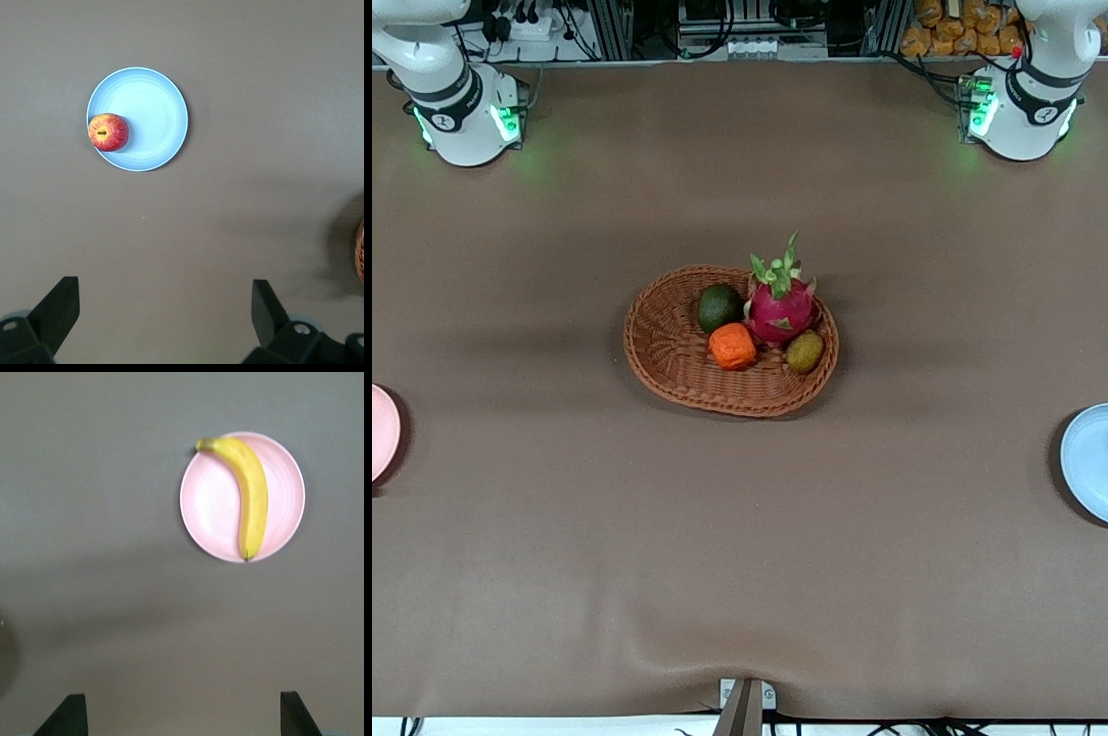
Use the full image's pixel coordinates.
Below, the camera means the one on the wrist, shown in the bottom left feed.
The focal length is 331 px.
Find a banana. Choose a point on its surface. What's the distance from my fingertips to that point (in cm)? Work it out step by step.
Where the fingertips would meet: at (184, 697), depth ≈ 16.4 cm
Banana: at (251, 491), depth ≈ 49.4 cm
Ahead = object depth - fingertip depth = 49.4 - 16.4 = 33.0 cm
Right of the fingertips ≈ 7.8 cm
Down from the fingertips ≈ -18.9 cm
Distance = √(ahead² + right² + down²) = √(33.0² + 7.8² + (-18.9)²) = 38.8 cm
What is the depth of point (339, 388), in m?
0.508
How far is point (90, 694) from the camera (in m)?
0.605
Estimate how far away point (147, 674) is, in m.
0.601
